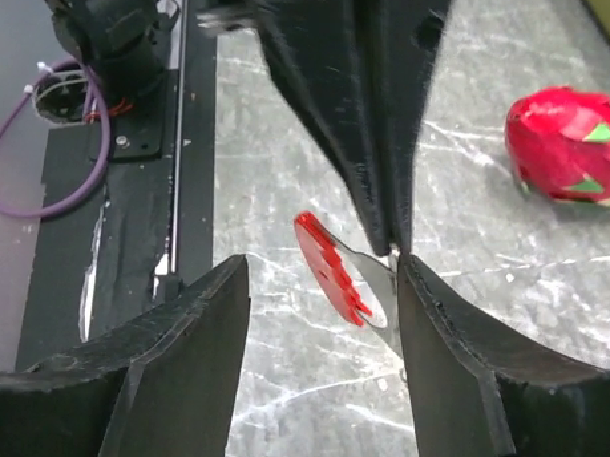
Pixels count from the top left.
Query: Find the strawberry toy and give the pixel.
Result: x=569, y=144
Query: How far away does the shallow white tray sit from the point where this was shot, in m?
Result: I can't tell, because I don't see any shallow white tray.
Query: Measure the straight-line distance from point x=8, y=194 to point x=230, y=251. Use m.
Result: It comes to 0.223 m.
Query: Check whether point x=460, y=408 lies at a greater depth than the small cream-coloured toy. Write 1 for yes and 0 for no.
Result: This image doesn't seem to have a small cream-coloured toy in it.
